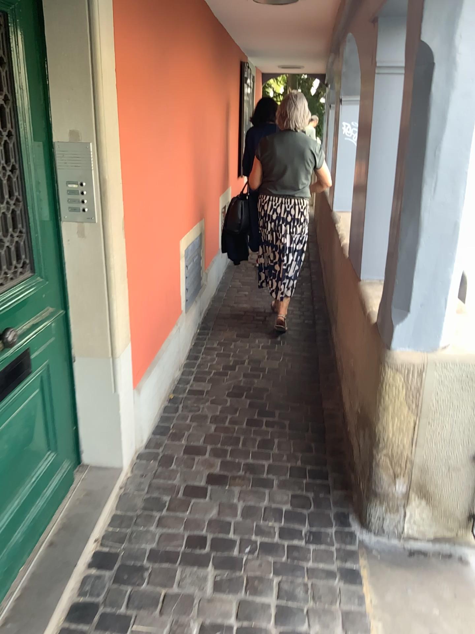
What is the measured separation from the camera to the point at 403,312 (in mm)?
1762

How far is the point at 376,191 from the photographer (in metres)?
2.49

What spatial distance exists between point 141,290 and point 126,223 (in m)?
0.36

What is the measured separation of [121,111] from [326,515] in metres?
1.75

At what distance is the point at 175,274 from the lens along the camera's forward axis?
3.11 meters

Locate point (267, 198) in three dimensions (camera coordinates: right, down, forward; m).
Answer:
(0.22, -0.79, 3.75)

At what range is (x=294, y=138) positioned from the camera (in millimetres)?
3656

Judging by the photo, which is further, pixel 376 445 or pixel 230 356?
pixel 230 356

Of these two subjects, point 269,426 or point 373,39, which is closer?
point 373,39

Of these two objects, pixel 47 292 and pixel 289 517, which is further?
pixel 289 517

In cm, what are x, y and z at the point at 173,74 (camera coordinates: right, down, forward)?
(-34, -125, 281)

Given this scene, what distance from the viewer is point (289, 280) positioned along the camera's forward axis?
3.81 metres

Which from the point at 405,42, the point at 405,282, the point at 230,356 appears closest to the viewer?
the point at 405,42

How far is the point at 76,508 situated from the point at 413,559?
127cm

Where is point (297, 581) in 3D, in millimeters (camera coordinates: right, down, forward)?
(204, 920, 1789)

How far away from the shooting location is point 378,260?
2.62 m

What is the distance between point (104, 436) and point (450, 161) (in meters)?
1.70

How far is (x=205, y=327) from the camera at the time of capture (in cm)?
391

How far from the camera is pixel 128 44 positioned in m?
2.02

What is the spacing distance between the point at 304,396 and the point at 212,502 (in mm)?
1037

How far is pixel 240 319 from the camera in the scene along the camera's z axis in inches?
159

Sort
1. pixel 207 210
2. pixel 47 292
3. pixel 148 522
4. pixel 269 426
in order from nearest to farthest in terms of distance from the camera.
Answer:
pixel 47 292 < pixel 148 522 < pixel 269 426 < pixel 207 210

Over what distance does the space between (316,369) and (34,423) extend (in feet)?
6.38
